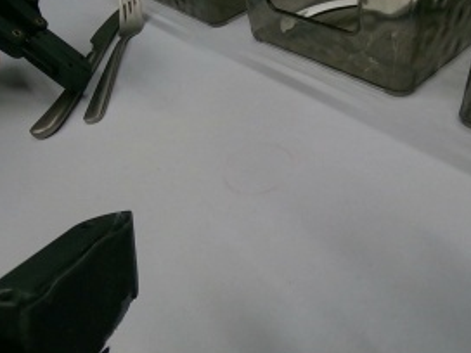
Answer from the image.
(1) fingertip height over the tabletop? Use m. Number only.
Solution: 0.055
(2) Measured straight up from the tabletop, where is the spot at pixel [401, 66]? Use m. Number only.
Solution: 0.019
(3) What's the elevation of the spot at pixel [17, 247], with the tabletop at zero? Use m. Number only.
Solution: 0.000
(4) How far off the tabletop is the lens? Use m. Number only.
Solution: 0.145
